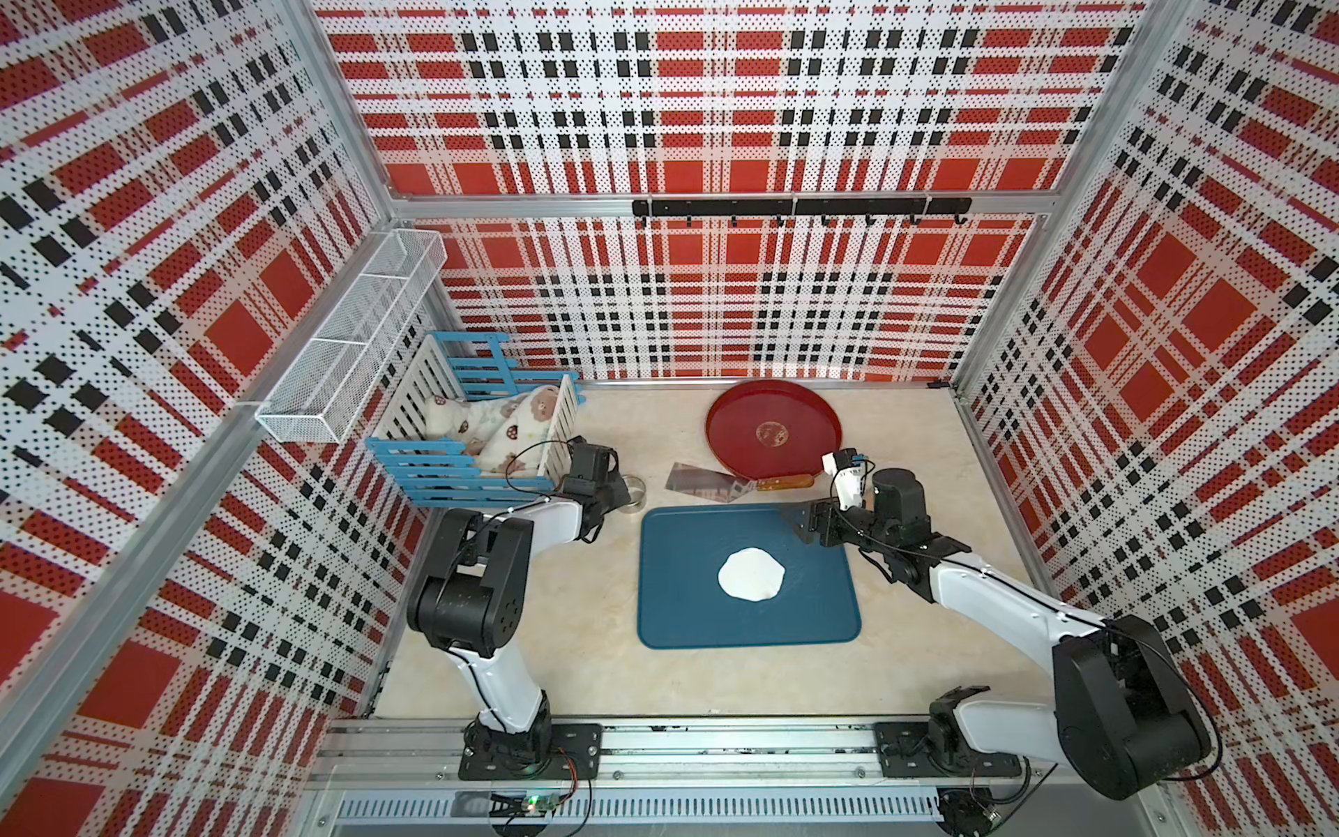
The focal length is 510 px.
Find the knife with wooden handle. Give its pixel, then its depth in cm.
(727, 487), 105.3 cm
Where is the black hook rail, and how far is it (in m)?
(912, 208), 0.905 m
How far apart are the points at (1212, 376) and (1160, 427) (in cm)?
9.8
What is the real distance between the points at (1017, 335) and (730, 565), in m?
0.768
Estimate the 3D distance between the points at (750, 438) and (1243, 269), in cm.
77.8
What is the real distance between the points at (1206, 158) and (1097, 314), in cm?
24.5
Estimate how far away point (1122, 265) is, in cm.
80.8
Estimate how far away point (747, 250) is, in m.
1.016
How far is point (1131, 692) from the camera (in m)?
0.463
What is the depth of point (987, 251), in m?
1.007
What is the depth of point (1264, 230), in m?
0.604
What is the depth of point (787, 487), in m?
0.936
